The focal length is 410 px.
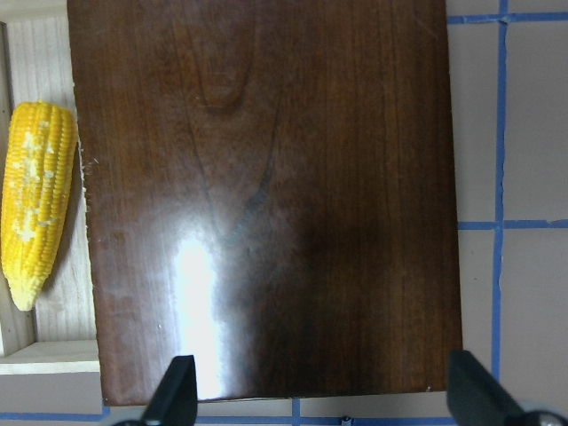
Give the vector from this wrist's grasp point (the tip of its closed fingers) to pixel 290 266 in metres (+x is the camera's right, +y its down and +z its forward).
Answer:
(-0.009, -0.021, 0.126)

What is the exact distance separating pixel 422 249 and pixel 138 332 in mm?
207

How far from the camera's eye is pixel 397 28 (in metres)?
0.276

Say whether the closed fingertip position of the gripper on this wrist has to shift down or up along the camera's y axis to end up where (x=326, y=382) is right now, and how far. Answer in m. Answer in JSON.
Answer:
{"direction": "down", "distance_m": 0.060}

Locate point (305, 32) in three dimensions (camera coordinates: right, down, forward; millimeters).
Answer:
(13, -123, 278)

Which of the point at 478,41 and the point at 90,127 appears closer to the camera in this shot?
the point at 90,127

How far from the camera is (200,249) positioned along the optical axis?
11.33 inches

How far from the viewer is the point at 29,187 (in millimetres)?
333

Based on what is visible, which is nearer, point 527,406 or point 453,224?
point 453,224

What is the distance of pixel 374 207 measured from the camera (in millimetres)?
281

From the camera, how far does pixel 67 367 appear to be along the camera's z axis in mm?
339

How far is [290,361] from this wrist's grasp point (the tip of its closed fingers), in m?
0.137

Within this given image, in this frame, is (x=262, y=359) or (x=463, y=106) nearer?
(x=262, y=359)

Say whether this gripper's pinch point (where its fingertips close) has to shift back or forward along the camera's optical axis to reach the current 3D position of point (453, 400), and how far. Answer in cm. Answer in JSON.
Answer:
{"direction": "back", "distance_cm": 2.0}

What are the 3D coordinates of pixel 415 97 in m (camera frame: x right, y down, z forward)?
(0.087, -0.079, 0.277)

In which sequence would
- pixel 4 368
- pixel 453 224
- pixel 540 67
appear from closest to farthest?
1. pixel 453 224
2. pixel 4 368
3. pixel 540 67

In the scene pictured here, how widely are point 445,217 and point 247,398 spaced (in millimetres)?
187

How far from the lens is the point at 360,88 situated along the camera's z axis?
0.912ft

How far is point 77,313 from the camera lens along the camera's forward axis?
387mm

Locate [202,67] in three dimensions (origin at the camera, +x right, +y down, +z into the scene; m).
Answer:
(-0.057, -0.101, 0.281)

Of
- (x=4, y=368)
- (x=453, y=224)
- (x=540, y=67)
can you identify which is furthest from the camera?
(x=540, y=67)

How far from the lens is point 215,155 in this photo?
0.932ft

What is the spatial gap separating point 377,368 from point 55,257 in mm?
304

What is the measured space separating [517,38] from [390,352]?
403mm

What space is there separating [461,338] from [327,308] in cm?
9.4

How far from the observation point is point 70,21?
0.284 metres

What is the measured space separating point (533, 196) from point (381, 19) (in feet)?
1.072
